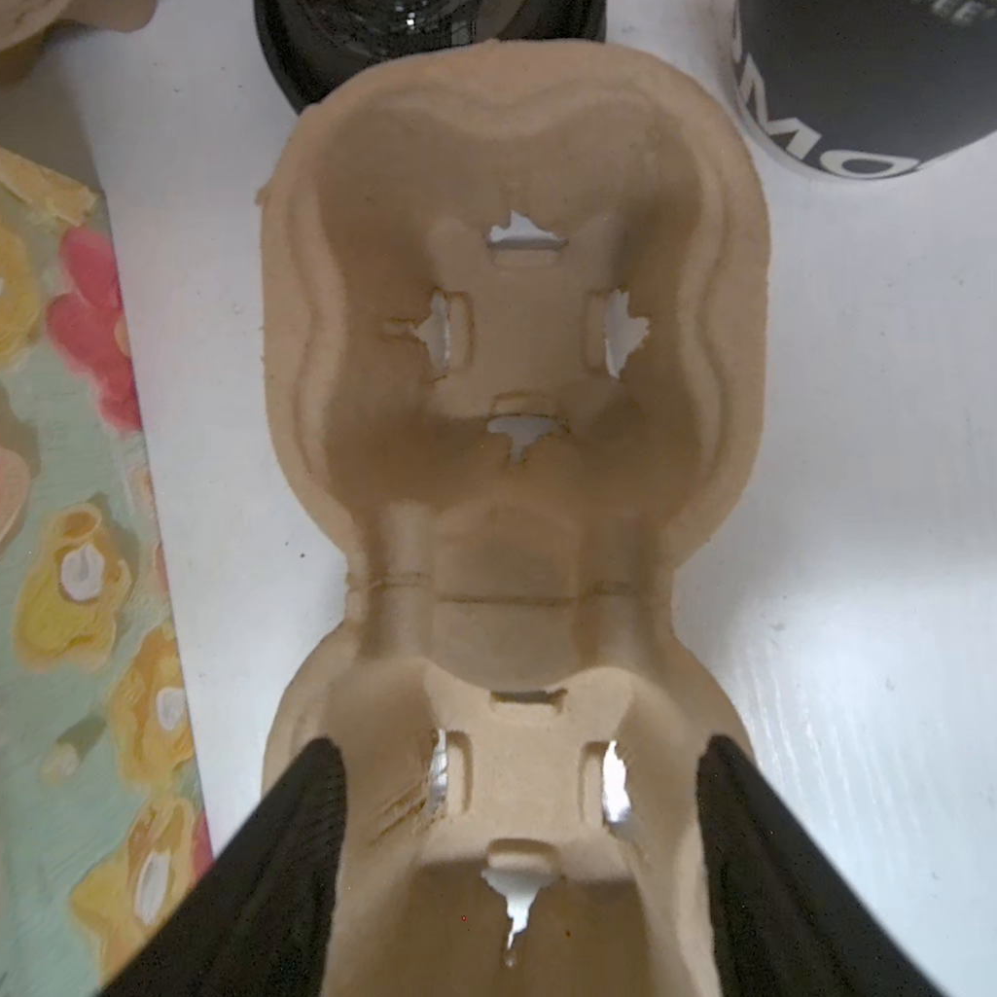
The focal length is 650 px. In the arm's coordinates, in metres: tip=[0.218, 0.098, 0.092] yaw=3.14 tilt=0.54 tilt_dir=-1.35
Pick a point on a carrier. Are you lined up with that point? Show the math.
Carrier: at (515, 338)
Where the gripper would land: (550, 630)
Gap right in the image: about -0.008 m
Gap up in the image: about 0.073 m
Image right, in the arm's axes = (cos(yaw), sin(yaw)) = (cos(3.14), sin(3.14)) = (-1.000, 0.002)
Image up, in the arm's axes = (-sin(yaw), cos(yaw)) = (-0.002, -1.000)
Move = gap right * image right + gap up * image up = -0.008 * (-1.000, 0.002) + 0.073 * (-0.002, -1.000) = (0.008, -0.073) m
New position = tip + move = (0.218, 0.098) + (0.008, -0.073) = (0.226, 0.025) m
Length of the move = sqrt(0.008^2 + (-0.073)^2) = 0.073 m
Lined up (within 0.02 m)? 0.073 >= 0.02, so no
